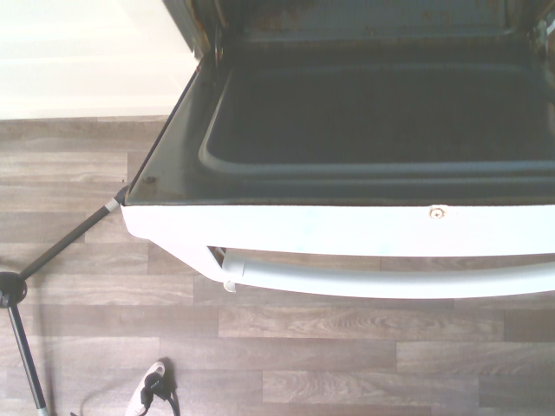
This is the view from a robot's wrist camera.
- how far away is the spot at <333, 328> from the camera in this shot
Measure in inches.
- ~42.1 inches
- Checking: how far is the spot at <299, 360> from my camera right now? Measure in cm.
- ~106.8 centimeters
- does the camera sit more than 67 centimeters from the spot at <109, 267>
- Yes
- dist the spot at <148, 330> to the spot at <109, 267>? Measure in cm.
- ~15.4 centimeters
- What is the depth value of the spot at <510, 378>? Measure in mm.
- ~1052 millimeters
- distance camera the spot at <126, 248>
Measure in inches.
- ~43.3 inches
